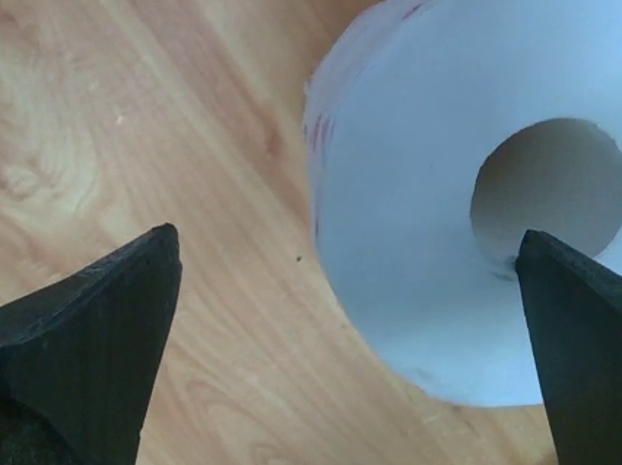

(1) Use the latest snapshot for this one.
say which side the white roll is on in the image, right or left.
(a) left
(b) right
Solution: b
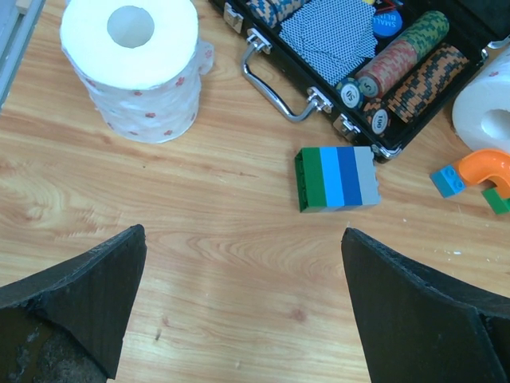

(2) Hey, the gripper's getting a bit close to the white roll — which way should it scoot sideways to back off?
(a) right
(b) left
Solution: a
